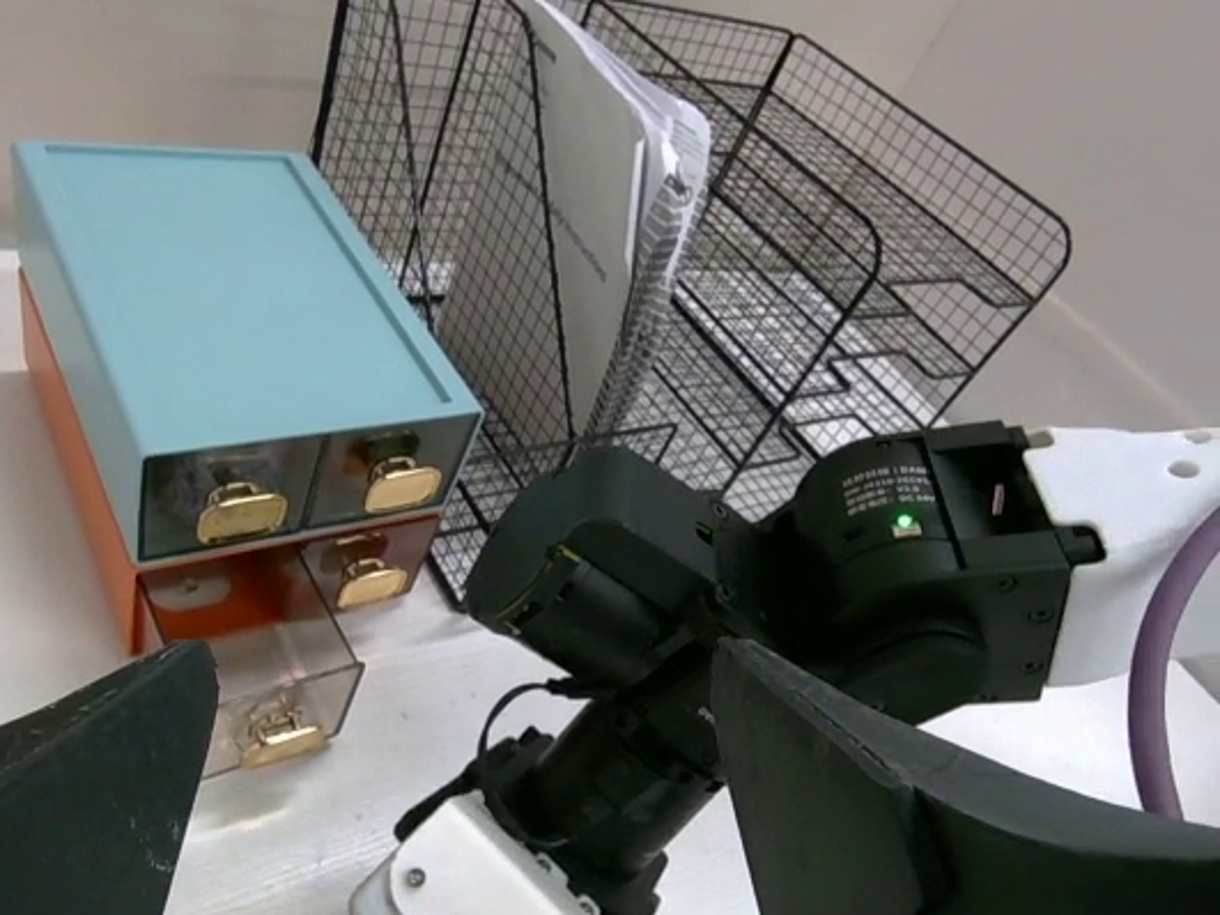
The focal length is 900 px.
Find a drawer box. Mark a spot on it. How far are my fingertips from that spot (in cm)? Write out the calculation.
Where the fingertips would meet: pixel (455, 658), depth ≈ 14.9 cm
Drawer box: pixel (226, 598), depth ≈ 45.3 cm
Forward = object depth - fingertip depth = 45.3 - 14.9 = 30.4 cm
Right of the fingertips ≈ -12.8 cm
Down from the fingertips ≈ 0.3 cm
Distance = √(forward² + right² + down²) = √(30.4² + (-12.8)² + 0.3²) = 33.0 cm
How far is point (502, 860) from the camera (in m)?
0.278
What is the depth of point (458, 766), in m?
0.472
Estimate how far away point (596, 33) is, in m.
0.680
